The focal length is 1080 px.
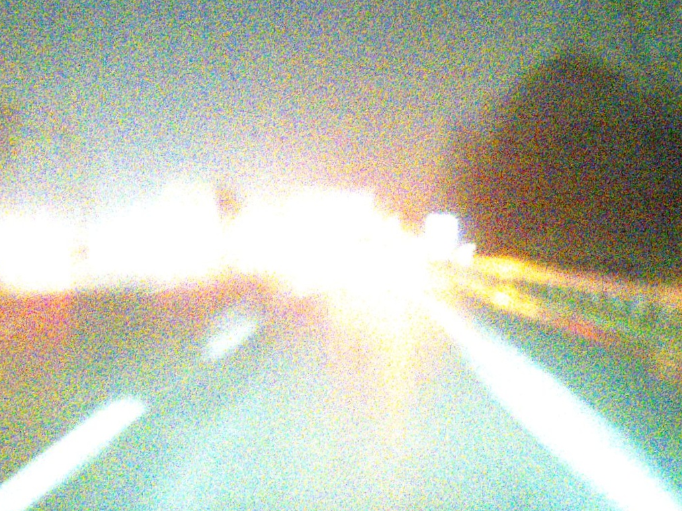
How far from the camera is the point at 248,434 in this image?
28.0ft

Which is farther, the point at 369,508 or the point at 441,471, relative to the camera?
the point at 441,471

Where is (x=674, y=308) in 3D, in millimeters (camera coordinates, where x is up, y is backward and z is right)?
(-933, -19716, 6120)

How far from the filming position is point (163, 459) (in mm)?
7578

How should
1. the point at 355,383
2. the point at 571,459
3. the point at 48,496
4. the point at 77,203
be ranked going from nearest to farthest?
the point at 48,496 < the point at 571,459 < the point at 355,383 < the point at 77,203

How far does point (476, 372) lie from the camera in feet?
40.7

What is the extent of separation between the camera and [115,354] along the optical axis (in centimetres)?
1417

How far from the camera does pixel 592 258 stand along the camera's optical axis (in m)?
41.1

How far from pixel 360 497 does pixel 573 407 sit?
142 inches

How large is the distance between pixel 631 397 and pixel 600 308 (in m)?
11.6

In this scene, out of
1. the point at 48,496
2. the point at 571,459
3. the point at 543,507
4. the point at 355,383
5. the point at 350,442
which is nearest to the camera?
the point at 543,507

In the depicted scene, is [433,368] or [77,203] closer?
[433,368]

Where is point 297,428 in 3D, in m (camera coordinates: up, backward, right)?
(-1.34, -8.88, -0.35)

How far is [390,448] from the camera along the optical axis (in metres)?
8.00

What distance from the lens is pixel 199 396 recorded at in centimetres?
1068

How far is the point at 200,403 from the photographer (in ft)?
32.9

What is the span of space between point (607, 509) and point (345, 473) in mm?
1802

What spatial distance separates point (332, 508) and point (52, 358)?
838 centimetres

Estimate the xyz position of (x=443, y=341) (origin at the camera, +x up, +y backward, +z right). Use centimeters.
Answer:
(-123, -1626, 154)

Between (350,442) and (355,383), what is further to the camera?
(355,383)

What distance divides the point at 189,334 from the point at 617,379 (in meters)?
7.22

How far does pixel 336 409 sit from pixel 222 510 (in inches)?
149

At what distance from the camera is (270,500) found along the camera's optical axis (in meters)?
6.50
